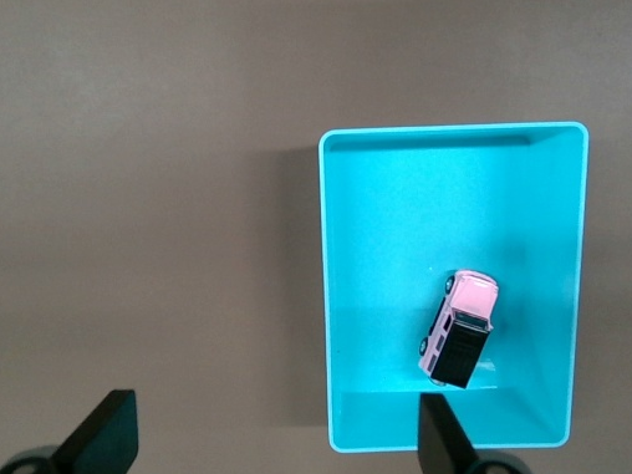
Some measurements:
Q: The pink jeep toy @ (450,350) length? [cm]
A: 12.8 cm
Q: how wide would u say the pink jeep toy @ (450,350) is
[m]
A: 0.056 m
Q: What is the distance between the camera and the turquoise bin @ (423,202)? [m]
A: 0.541 m
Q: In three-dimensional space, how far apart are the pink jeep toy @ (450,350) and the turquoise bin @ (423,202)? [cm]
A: 16.4 cm
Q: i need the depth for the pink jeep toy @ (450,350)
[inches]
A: 20.3 in
